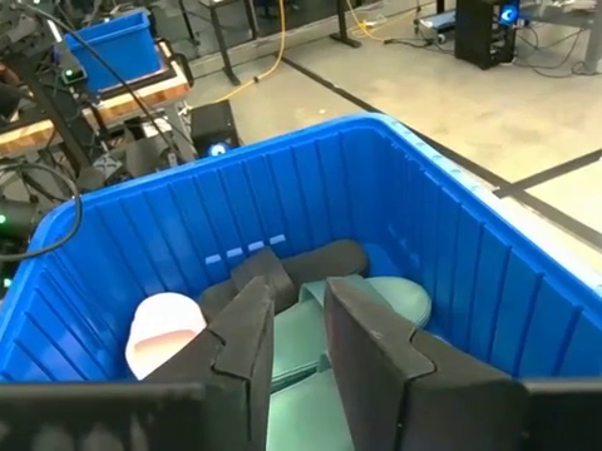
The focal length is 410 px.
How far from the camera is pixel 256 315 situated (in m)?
0.080

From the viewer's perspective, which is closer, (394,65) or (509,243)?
(509,243)

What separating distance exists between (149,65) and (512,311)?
5.977 ft

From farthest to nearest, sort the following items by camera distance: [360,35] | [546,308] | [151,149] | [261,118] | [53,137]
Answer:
[360,35], [261,118], [151,149], [53,137], [546,308]

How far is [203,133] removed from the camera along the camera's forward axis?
203.7cm

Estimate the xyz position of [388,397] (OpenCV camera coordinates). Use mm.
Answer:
(14, 29, 69)

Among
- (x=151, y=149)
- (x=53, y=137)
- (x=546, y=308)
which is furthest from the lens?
(x=151, y=149)

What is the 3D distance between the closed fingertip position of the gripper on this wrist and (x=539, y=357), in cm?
29.6

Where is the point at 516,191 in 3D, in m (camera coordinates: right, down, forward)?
(1.036, -0.167, 2.062)

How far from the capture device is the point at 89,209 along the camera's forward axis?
18.58 inches

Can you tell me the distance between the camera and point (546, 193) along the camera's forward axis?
2.008 metres

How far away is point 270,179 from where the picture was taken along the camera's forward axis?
52.3 centimetres

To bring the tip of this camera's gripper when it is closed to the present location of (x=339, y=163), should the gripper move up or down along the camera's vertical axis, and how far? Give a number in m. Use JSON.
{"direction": "up", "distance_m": 0.099}

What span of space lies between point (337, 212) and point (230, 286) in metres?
0.180

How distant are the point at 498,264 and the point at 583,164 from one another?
7.211 feet

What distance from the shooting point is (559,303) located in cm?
29.0

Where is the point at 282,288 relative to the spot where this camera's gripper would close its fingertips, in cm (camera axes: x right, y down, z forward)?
(-2.4, 5.7, 37.9)

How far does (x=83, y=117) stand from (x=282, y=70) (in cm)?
395.4

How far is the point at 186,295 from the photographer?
564 mm

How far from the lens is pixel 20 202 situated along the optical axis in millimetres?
526

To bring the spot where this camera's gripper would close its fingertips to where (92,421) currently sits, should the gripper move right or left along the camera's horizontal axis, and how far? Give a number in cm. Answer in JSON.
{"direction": "left", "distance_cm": 2.0}

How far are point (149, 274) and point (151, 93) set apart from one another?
4.196 ft

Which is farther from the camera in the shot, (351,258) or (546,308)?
(351,258)

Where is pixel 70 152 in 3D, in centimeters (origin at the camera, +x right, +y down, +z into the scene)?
(-35.2, -11.2, 59.6)

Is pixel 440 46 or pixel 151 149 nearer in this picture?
pixel 151 149

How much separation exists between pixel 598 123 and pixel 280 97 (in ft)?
7.650

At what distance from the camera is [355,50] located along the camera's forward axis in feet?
14.215
